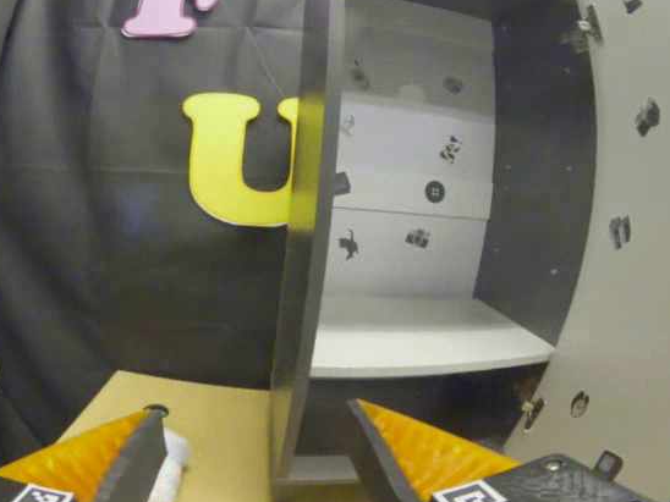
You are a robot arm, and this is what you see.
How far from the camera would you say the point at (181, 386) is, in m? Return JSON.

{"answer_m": 0.840}

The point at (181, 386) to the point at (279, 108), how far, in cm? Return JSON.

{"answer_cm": 77.1}

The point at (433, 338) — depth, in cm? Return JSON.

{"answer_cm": 52.7}

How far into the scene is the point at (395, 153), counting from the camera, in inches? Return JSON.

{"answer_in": 25.9}

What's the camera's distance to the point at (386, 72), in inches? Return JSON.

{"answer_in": 24.7}

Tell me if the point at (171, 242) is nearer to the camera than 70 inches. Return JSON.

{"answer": true}

